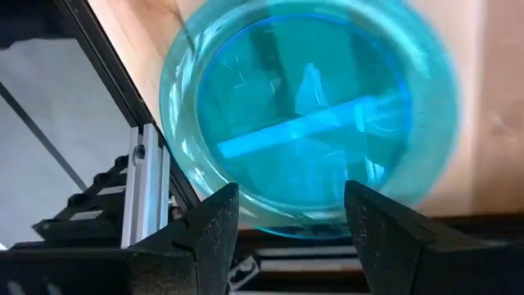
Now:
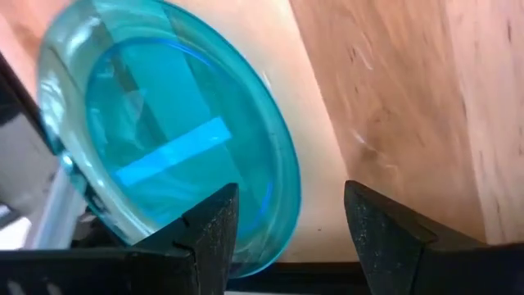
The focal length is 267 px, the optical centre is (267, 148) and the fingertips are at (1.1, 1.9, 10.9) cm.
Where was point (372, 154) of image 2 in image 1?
[501, 132]
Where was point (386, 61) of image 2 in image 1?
out of view
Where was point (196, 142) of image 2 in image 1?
[330, 119]
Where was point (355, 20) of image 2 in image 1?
out of view
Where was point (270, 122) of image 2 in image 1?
[423, 103]
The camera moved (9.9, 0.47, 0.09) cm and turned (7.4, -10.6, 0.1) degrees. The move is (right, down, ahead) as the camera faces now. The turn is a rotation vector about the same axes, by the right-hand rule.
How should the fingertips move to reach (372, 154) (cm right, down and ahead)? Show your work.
Match in image 1: (501, 132)
Lens distortion: small
With the camera's turn undone = (501, 132) rotated by (-7.4, 10.6, -0.1) degrees = (607, 166)
Parallax in x = 607 - 372 = 235 px
Pixels from centre = 607 - 267 = 340 px
Depth = (focal length × move right - pixels from centre × move ahead) / parallax = (267 × 9.9 - 340 × 0.09) / 235 = (2643.3 - 30.6) / 235 = 2612.7 / 235 = 11.1 cm
Right of the camera = (x - centre x) × depth / focal length = (372 - 267) × 11.1 / 267 = 4.4 cm
Down from the camera = (y - centre y) × depth / focal length = (154 - 148) × 11.1 / 267 = 0.2 cm
From the fingertips = (right, down, depth) - fingertips = (4.4, 0.2, 11.1) - (1.1, 1.9, 10.9) = (3.3, -1.7, 0.2) cm
Between the fingers? maybe
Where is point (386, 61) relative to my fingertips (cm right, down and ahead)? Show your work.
Match in image 1: out of view, so can't triangulate
Estimated depth ≈ 9.2 cm
Right of the camera = (x - centre x) × depth / focal length = (386 - 267) × 9.2 / 267 = 4.1 cm
Down from the camera = (y - centre y) × depth / focal length = (61 - 148) × 9.2 / 267 = -3.0 cm
From the fingertips = (right, down, depth) - fingertips = (4.1, -3.0, 9.2) - (1.1, 1.9, 10.9) = (3.0, -4.9, -1.7) cm
Between the fingers? no
